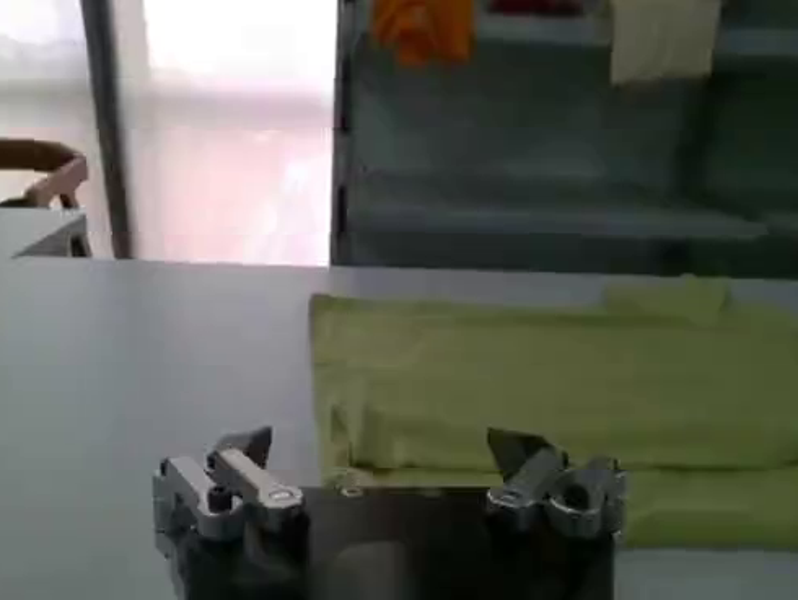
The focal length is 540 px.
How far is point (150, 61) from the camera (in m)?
1.526
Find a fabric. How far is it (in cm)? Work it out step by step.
Location: (424, 28)
Endpoints: (373, 33), (471, 33)
Apparent size = 471 - 373 = 98 px
Real size ≈ 17.6 cm
Depth = focal length * real size / apparent size = 540 * 17.6 / 98 = 97.0 cm
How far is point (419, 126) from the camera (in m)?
1.382
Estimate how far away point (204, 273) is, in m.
0.545
